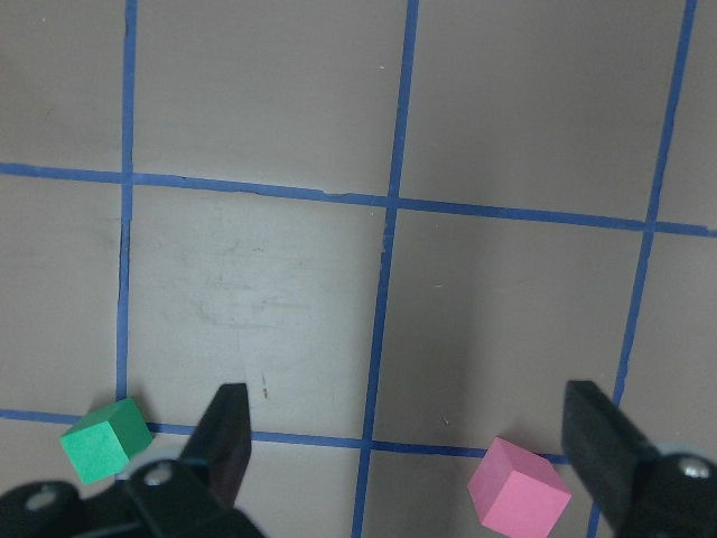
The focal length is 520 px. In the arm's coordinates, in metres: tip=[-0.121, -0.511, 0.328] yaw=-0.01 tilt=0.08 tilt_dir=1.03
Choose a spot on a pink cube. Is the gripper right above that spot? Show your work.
Pink cube: pixel (519, 493)
Where the gripper would land: (374, 260)
Offset right in the picture ≈ 0.123 m
Offset up in the picture ≈ -0.204 m
Picture right, in the arm's axes = (cos(yaw), sin(yaw)) = (cos(-0.01), sin(-0.01)) = (1.000, -0.010)
Picture up, in the arm's axes = (-sin(yaw), cos(yaw)) = (0.010, 1.000)
Move = offset right × picture right + offset up × picture up = 0.123 × (1.000, -0.010) + (-0.204) × (0.010, 1.000) = (0.121, -0.205) m
Target = tip + move = (-0.121, -0.511) + (0.121, -0.205) = (0.000, -0.716) m
Length of the move = √(0.121² + (-0.205)²) = 0.238 m
Lined up (within 0.02 m)? 0.238 ≥ 0.02, so no
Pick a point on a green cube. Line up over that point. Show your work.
Green cube: pixel (110, 434)
Where the gripper would land: (374, 260)
Offset right in the picture ≈ -0.232 m
Offset up in the picture ≈ -0.140 m
Picture right, in the arm's axes = (cos(yaw), sin(yaw)) = (cos(-0.01), sin(-0.01)) = (1.000, -0.010)
Picture up, in the arm's axes = (-sin(yaw), cos(yaw)) = (0.010, 1.000)
Move = offset right × picture right + offset up × picture up = -0.232 × (1.000, -0.010) + (-0.140) × (0.010, 1.000) = (-0.233, -0.138) m
Target = tip + move = (-0.121, -0.511) + (-0.233, -0.138) = (-0.354, -0.649) m
Length of the move = √((-0.233)² + (-0.138)²) = 0.271 m
Lined up before moving (within 0.02 m)? 0.271 ≥ 0.02, so no
